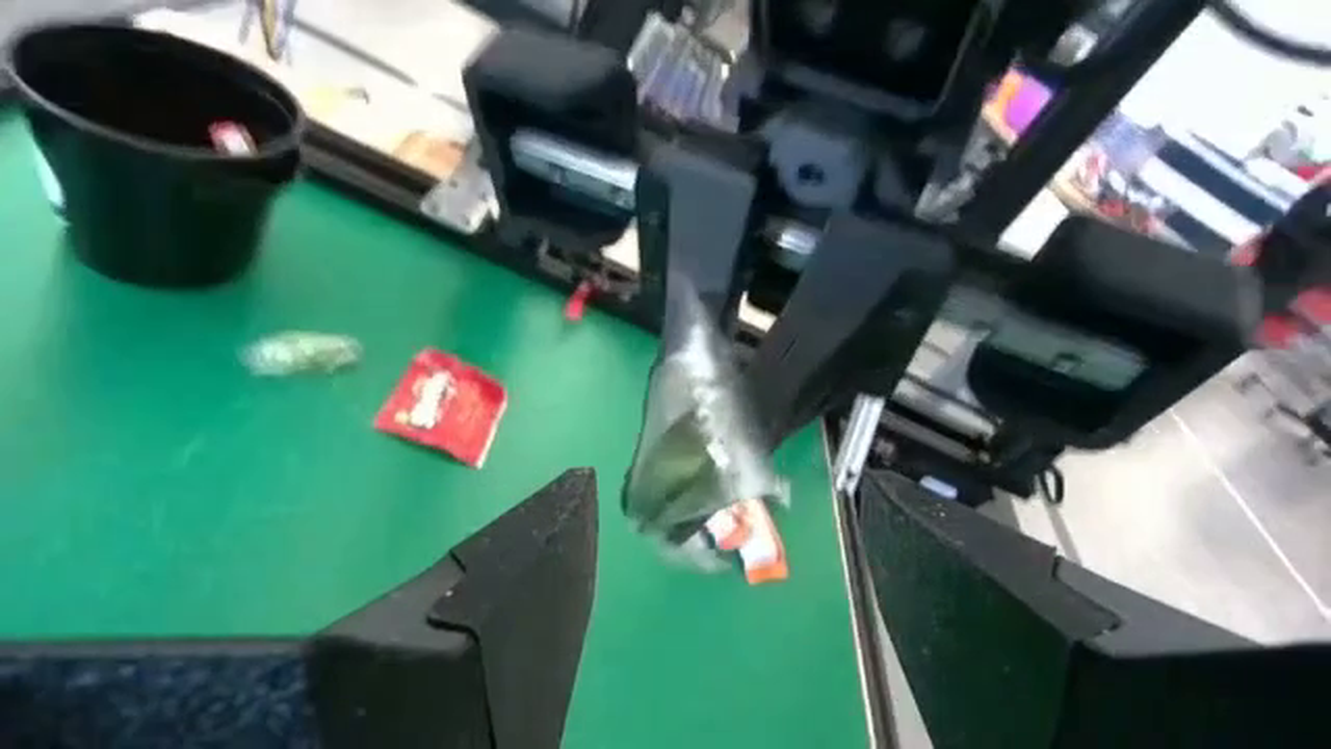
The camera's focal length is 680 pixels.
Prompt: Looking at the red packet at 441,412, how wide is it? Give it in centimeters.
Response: 7.4

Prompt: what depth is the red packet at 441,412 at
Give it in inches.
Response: 18.3

